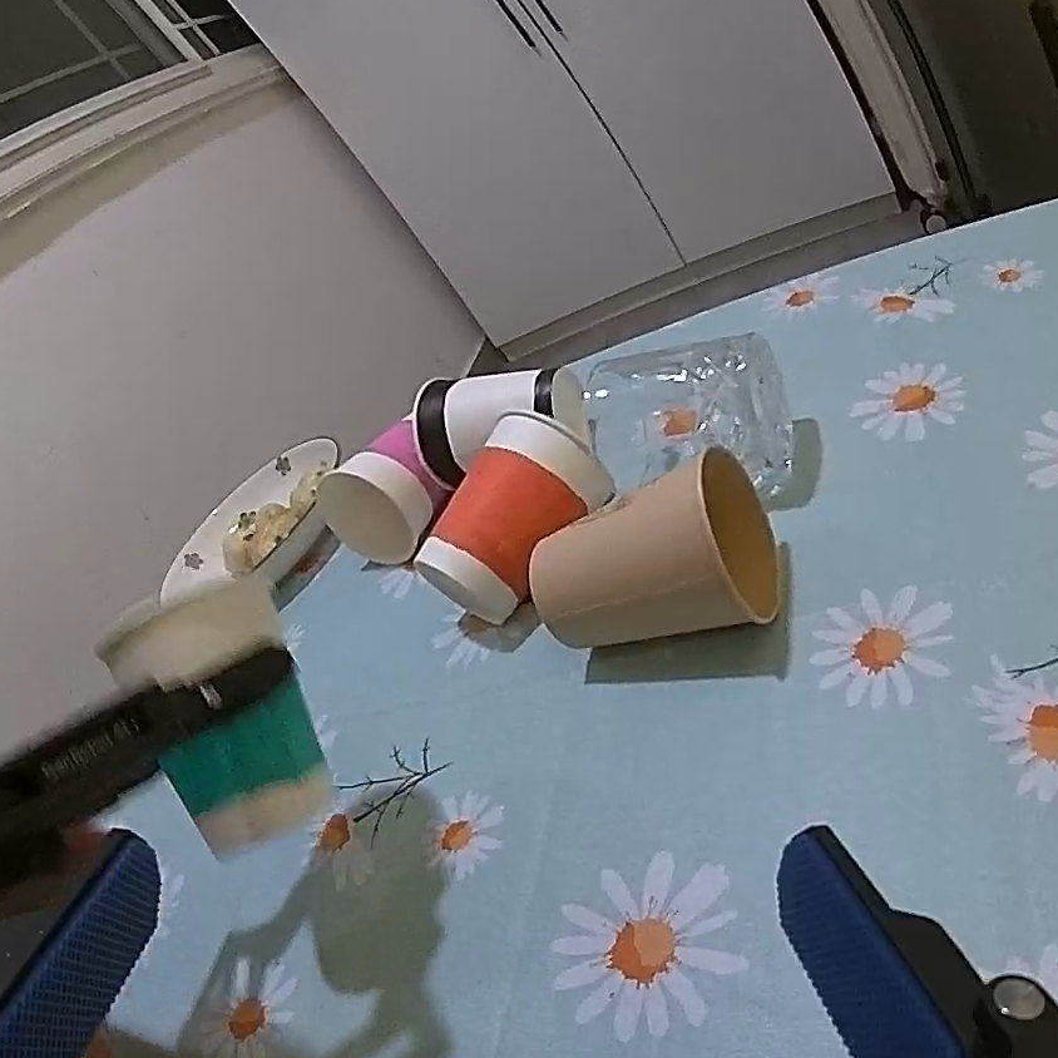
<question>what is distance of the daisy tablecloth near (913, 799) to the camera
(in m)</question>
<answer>~0.203m.</answer>
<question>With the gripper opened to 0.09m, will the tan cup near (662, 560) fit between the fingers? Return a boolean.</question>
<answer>True</answer>
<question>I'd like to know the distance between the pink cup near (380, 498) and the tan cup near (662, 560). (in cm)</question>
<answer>~23.0cm.</answer>
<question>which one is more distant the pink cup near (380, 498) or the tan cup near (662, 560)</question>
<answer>The pink cup.</answer>
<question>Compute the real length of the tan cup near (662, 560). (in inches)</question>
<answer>~4.0in.</answer>
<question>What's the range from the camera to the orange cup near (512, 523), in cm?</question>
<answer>~35.9cm.</answer>
